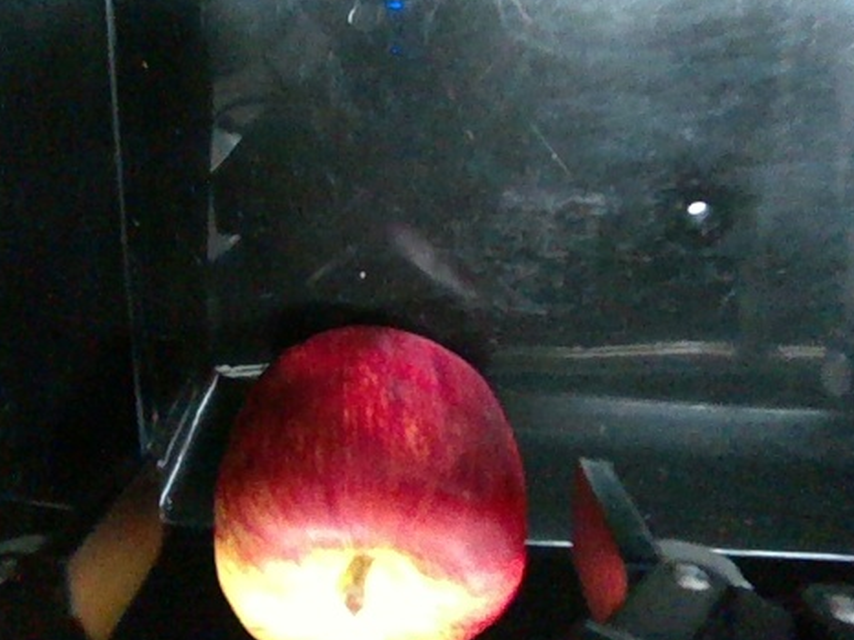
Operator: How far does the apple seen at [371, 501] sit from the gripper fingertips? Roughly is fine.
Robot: 3cm
